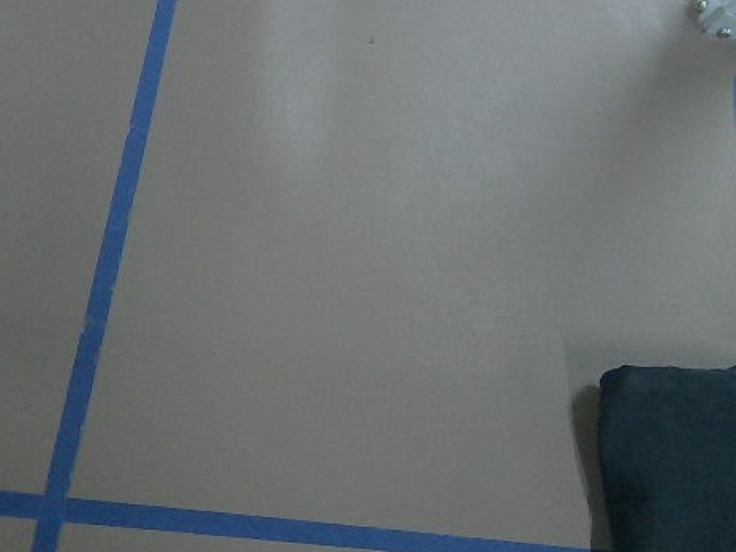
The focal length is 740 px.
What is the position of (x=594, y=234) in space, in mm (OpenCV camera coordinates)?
(138, -25, 450)

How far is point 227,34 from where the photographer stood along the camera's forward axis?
0.418 m

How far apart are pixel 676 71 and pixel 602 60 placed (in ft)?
0.202

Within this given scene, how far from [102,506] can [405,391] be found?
0.500 ft

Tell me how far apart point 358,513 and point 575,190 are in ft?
0.783

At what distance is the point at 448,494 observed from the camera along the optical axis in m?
0.365

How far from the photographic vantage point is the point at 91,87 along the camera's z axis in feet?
1.249

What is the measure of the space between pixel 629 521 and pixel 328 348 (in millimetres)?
178

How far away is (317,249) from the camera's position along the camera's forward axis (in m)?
0.389

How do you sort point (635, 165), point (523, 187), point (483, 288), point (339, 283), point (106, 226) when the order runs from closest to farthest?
point (106, 226) < point (339, 283) < point (483, 288) < point (523, 187) < point (635, 165)

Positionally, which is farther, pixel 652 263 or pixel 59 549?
pixel 652 263

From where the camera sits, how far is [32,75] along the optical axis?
1.224 feet

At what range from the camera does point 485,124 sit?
0.453 m

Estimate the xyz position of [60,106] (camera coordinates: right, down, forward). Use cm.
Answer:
(-15.5, -8.5, 37.2)

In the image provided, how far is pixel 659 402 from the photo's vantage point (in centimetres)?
39.7

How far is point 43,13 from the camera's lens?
38.7 centimetres

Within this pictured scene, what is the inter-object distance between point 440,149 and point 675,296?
0.560 ft

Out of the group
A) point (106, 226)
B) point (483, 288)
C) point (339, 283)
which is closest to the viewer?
point (106, 226)

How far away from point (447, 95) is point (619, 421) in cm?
21.5

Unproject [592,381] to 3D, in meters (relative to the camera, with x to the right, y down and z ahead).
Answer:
(0.126, 0.060, 0.414)

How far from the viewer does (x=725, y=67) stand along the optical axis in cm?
54.0

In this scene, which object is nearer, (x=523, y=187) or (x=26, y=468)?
(x=26, y=468)

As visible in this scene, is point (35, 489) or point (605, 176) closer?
point (35, 489)
